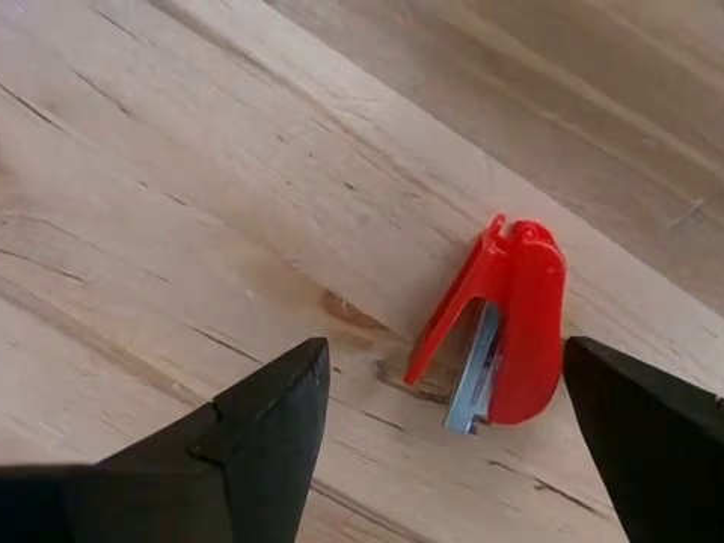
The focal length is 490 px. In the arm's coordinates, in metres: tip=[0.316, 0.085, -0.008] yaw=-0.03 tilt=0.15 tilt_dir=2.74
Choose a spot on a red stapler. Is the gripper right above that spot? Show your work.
Red stapler: at (510, 325)
Going straight down, the gripper lands at: (456, 347)
Error right in the image ≈ 0.012 m
Error up in the image ≈ 0.007 m
Image right, in the arm's axes = (cos(yaw), sin(yaw)) = (cos(-0.03), sin(-0.03)) = (1.000, -0.030)
Image up, in the arm's axes = (-sin(yaw), cos(yaw)) = (0.030, 1.000)
Move = error right × image right + error up × image up = 0.012 × (1.000, -0.030) + 0.007 × (0.030, 1.000) = (0.012, 0.007) m
New position = tip + move = (0.316, 0.085) + (0.012, 0.007) = (0.328, 0.092) m
Distance to move = √(0.012² + 0.007²) = 0.014 m
Lined up (within 0.02 m)? 0.014 < 0.02, so yes
